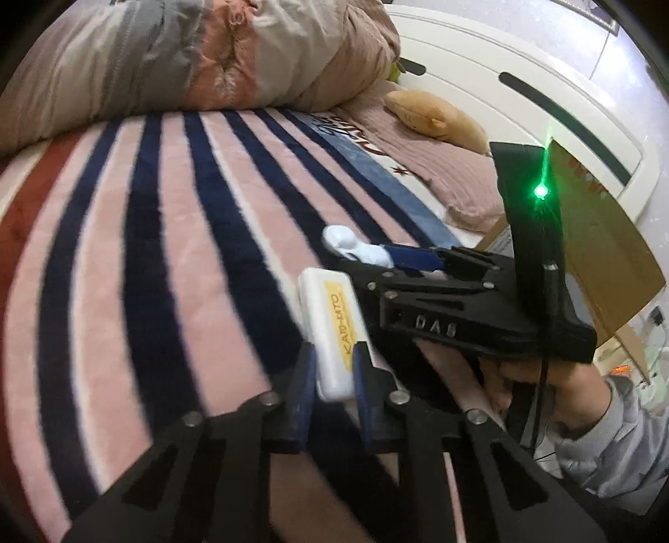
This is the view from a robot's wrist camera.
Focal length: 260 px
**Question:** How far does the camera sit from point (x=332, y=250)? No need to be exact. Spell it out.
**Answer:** one hundred ninety-nine millimetres

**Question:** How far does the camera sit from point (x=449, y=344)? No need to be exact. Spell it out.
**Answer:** one hundred fourteen millimetres

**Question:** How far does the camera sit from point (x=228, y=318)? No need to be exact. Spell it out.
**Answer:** one hundred thirty-three millimetres

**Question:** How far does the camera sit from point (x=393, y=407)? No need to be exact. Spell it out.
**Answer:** seventy-five millimetres

